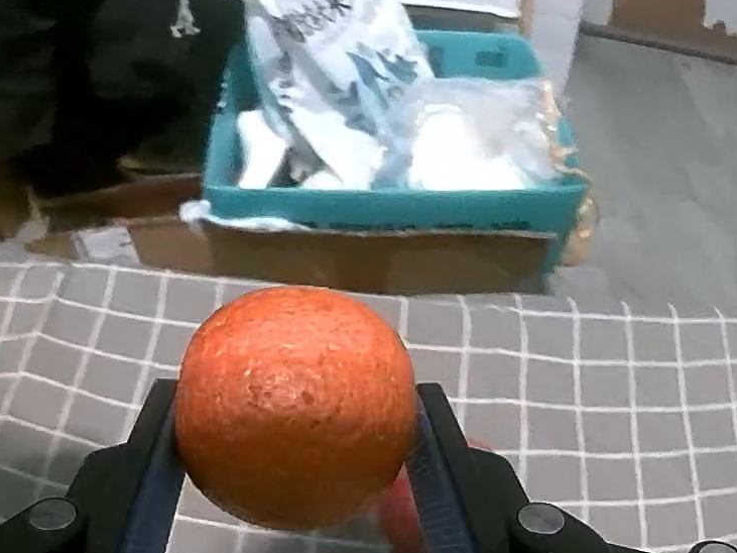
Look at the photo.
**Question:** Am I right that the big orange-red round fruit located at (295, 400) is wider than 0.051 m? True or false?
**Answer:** false

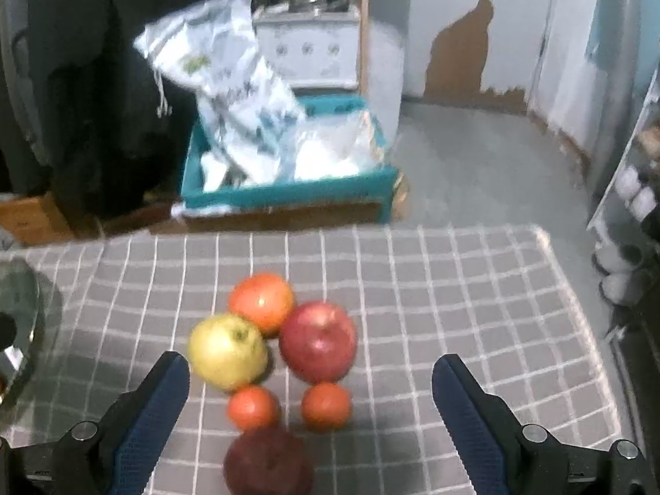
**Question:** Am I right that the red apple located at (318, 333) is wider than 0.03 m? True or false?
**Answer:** true

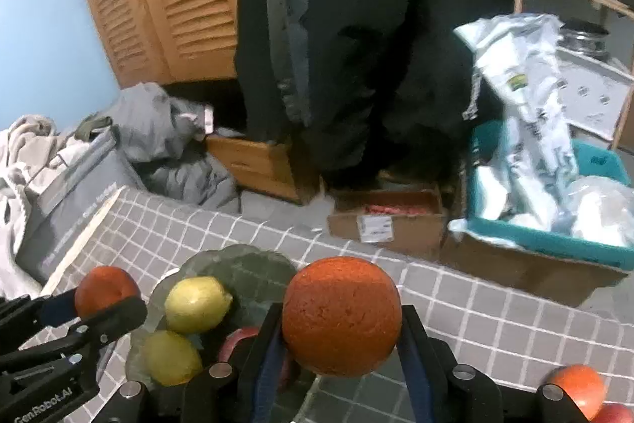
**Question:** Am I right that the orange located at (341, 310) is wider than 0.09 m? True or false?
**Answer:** false

